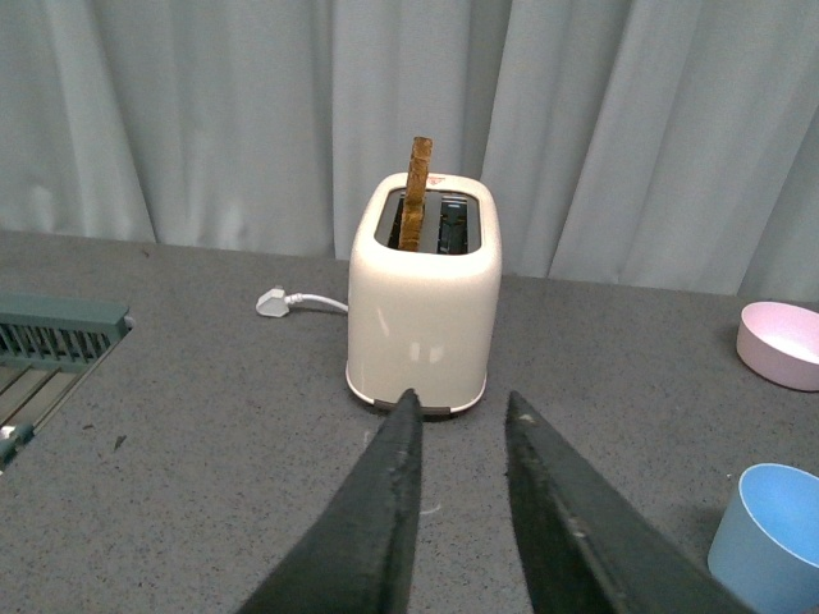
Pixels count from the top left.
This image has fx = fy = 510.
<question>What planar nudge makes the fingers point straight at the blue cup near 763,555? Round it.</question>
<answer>Right: 21 centimeters and down: 22 centimeters</answer>
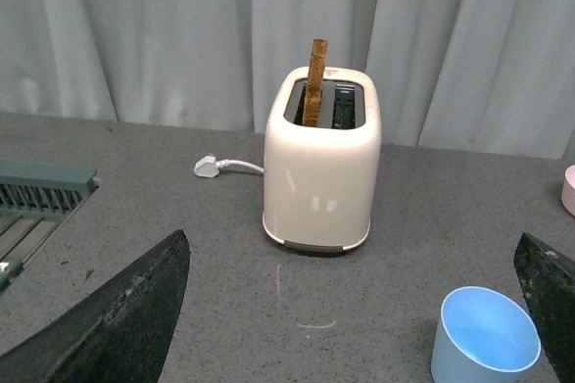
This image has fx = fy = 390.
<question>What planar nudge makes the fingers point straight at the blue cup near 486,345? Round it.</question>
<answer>Right: 15 centimeters and down: 25 centimeters</answer>
